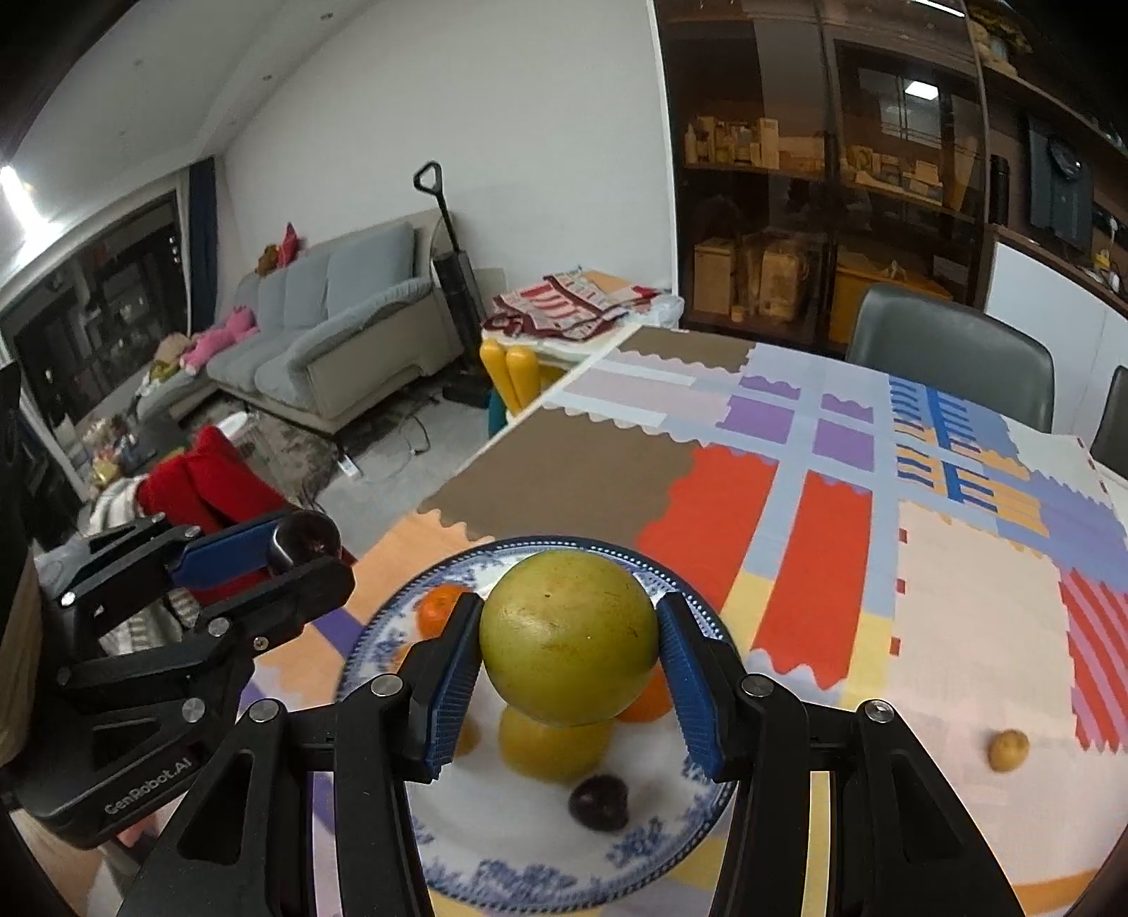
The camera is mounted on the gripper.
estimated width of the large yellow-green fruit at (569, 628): 1.7 inches.
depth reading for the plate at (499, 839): 5.8 inches.
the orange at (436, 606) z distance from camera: 8.6 inches.
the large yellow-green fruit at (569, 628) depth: 3.7 inches.
